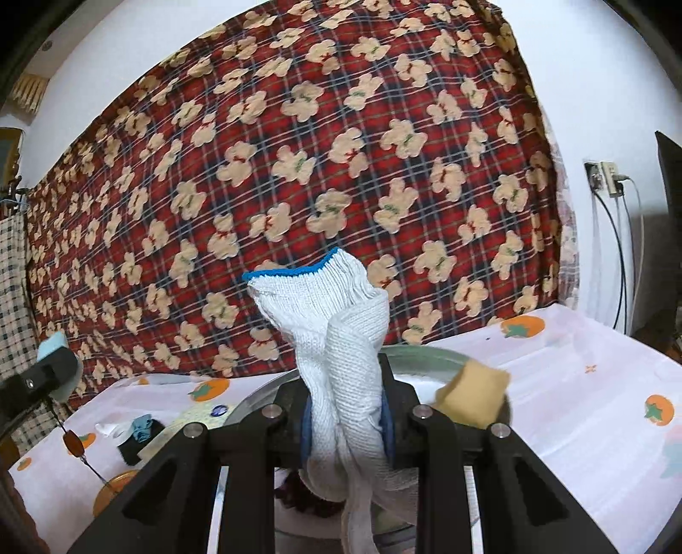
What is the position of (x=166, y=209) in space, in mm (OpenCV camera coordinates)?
(-326, -155, 382)

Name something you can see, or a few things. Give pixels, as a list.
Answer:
- tan sponge (473,396)
- blue cuff (303,270)

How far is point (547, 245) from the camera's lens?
0.387 meters

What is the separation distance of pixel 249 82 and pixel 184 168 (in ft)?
0.640

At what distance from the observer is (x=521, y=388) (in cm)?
25.5

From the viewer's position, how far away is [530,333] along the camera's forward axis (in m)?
0.360

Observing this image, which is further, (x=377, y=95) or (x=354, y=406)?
(x=377, y=95)

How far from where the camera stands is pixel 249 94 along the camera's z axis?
0.331 m

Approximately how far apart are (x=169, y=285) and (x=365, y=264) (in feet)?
1.198

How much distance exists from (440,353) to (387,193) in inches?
9.75

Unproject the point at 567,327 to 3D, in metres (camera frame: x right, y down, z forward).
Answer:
(0.384, 0.058, 0.325)

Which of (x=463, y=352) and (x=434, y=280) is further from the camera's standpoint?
(x=434, y=280)

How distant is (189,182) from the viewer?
370mm

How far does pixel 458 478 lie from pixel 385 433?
3.0cm

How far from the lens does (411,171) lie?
14.55 inches

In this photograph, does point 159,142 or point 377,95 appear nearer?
point 377,95

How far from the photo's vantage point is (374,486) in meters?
0.075

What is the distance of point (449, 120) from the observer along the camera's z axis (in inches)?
13.55
